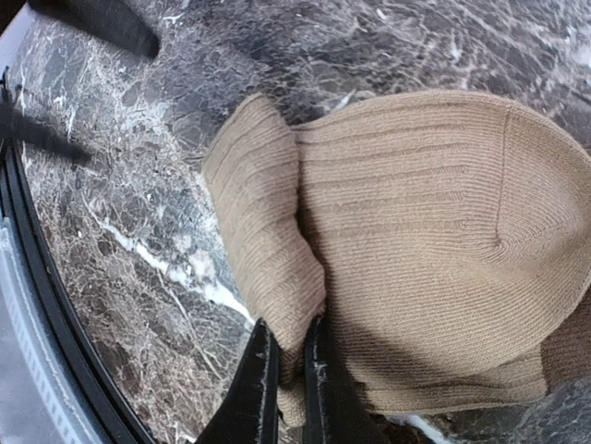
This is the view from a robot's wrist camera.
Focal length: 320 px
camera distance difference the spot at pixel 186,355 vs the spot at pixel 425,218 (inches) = 2
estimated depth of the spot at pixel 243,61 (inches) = 5
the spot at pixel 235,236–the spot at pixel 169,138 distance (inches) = 3
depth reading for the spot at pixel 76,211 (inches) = 7
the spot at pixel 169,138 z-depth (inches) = 5
